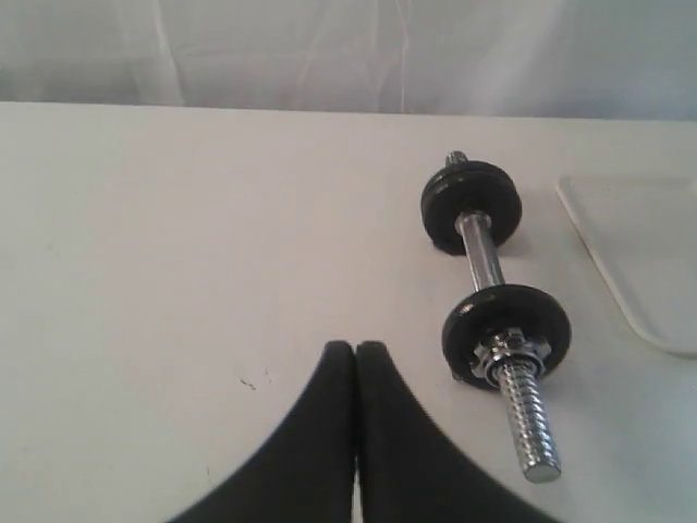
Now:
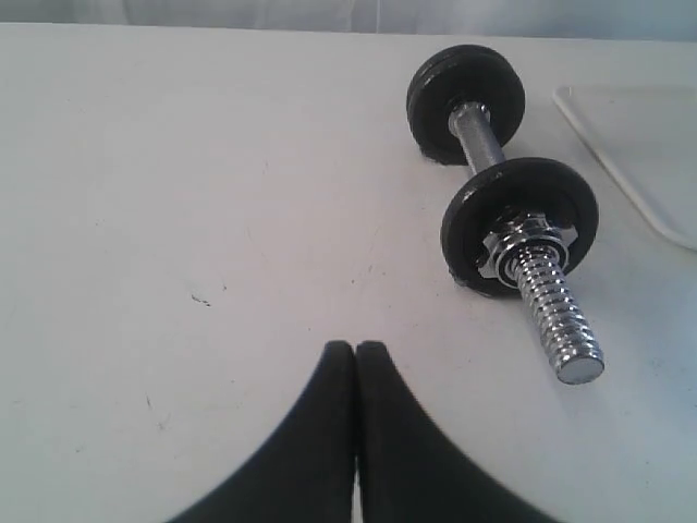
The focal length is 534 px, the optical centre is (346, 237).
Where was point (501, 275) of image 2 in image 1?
[489, 377]
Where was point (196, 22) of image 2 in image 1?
[242, 102]
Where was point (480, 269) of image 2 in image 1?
[473, 370]
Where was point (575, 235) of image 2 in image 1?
[549, 350]
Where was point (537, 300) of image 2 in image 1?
[514, 408]
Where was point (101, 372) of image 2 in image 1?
[170, 446]
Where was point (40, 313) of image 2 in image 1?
[122, 392]
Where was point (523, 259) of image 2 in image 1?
[506, 369]
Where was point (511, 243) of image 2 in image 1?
[497, 355]
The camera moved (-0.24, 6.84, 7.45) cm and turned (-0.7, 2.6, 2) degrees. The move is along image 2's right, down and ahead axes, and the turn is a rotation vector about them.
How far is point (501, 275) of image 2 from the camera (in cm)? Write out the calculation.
Match in image 1: (489, 377)
Lens distortion: small
With the camera's turn undone = (489, 377) rotated by (0.7, -2.6, -2) degrees = (468, 364)
Shift in y = 364 − 275 = 89 px
Pixels from centre = 364 − 237 = 127 px
Depth = (focal length × move down − pixels from centre × move ahead) / shift = (534 × 6.84 − 127 × 7.45) / 89 = (3652.56 − 946.15) / 89 = 2706.41 / 89 = 30.4 cm
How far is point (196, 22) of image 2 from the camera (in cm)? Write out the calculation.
Match in image 1: (242, 102)
Lens distortion: small
With the camera's turn undone = (242, 102) rotated by (0.7, -2.6, -2) degrees = (211, 98)
Shift in y = 98 − 22 = 76 px
Pixels from centre = 98 − 237 = -139 px
Depth = (focal length × move down − pixels from centre × move ahead) / shift = (534 × 6.84 − (-139) × 7.45) / 76 = (3652.56 − (-1035.55)) / 76 = 4688.11 / 76 = 61.7 cm
